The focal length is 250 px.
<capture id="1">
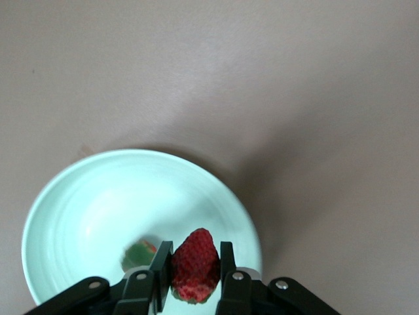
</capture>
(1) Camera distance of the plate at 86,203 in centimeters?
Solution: 22 centimeters
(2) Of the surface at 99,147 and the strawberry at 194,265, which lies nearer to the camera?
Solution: the strawberry at 194,265
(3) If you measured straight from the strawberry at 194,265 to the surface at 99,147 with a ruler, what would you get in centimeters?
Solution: 14 centimeters
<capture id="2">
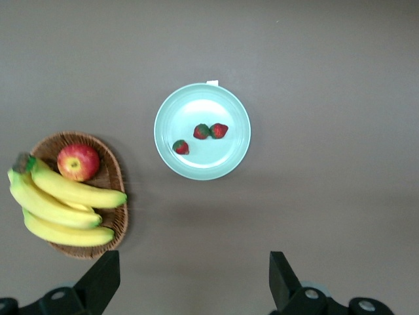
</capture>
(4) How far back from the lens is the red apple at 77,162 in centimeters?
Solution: 49 centimeters
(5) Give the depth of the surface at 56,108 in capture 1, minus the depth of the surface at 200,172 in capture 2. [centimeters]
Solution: -32 centimeters
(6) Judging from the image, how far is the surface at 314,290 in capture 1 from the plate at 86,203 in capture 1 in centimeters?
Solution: 23 centimeters
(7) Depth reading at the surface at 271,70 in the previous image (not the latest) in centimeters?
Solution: 21 centimeters
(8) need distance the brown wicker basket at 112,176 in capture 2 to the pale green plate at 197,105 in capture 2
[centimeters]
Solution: 23 centimeters
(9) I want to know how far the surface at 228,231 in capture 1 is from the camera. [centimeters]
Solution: 22 centimeters
